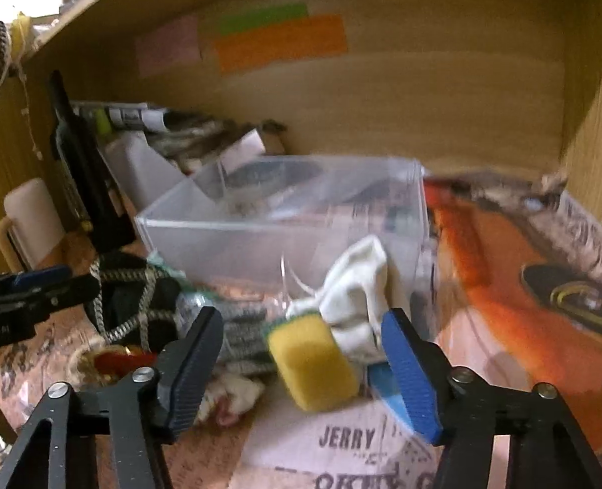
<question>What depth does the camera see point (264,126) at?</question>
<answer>~0.414 meters</answer>
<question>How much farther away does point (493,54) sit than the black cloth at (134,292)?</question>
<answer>~0.075 meters</answer>
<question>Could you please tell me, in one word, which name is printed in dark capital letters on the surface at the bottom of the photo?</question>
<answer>Jerry</answer>
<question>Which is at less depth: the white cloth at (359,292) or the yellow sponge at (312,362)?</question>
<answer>the yellow sponge</answer>
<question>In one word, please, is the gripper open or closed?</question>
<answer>Open</answer>
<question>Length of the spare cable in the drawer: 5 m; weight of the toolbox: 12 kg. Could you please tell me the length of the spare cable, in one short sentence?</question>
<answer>The spare cable is 5 m long.</answer>
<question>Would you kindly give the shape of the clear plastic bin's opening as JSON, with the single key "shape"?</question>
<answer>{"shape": "rectangular"}</answer>
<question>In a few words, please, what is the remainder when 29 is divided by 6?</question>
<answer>The remainder is five.</answer>
